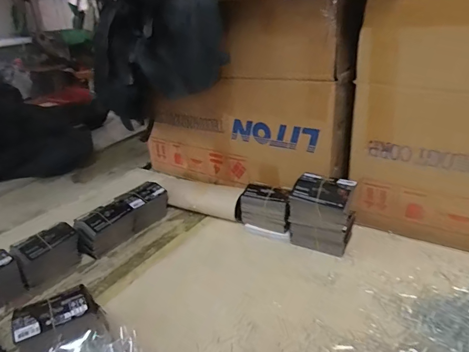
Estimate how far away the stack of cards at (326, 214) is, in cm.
67.3
